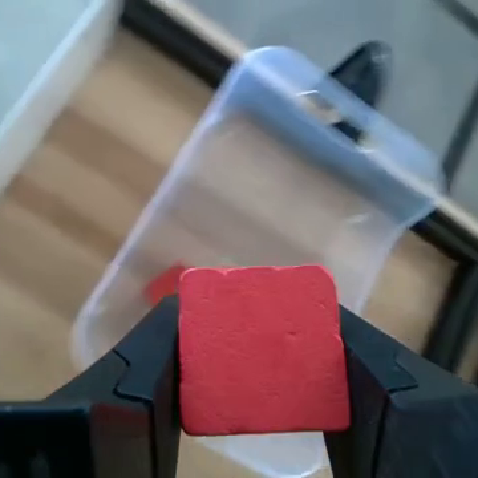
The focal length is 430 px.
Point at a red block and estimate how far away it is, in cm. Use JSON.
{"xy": [260, 348], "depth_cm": 8.0}
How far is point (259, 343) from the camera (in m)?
0.08
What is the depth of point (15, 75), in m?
0.27
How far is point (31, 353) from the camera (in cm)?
26.0
